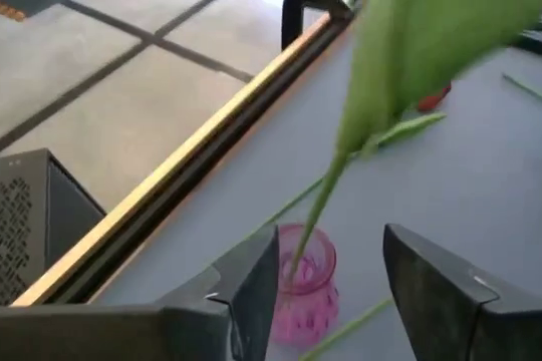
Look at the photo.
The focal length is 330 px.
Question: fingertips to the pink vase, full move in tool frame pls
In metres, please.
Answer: left 0.008, then down 0.080, then forward 0.054

